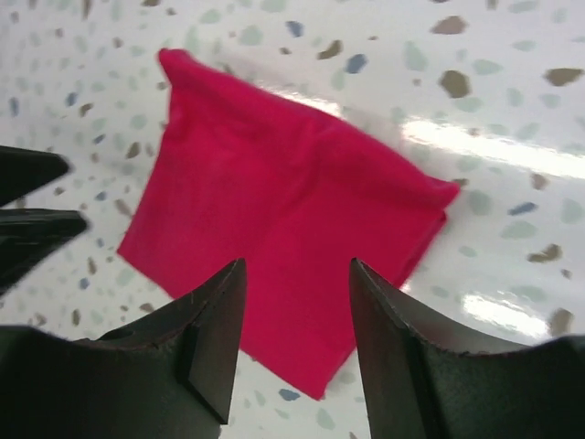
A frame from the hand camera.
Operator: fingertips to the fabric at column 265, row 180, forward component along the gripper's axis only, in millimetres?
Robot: 113
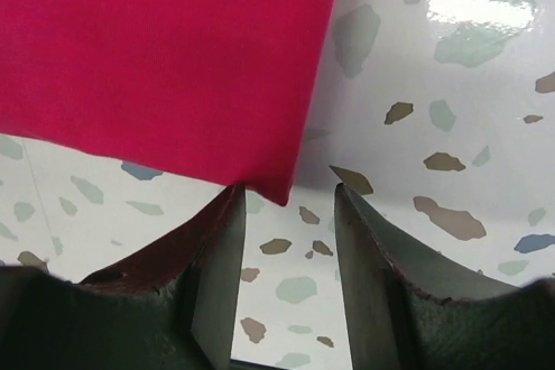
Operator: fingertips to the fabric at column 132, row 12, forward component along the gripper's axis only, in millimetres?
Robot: 26
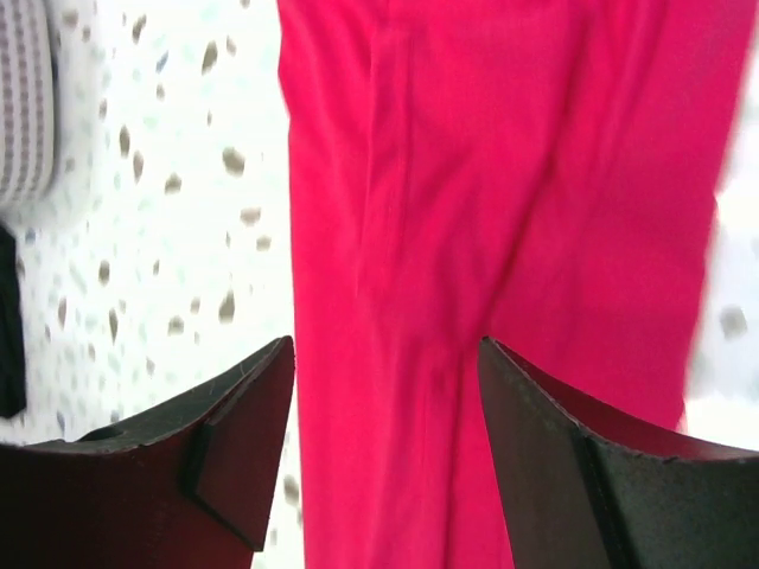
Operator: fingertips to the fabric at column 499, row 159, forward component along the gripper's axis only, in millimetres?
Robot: 115
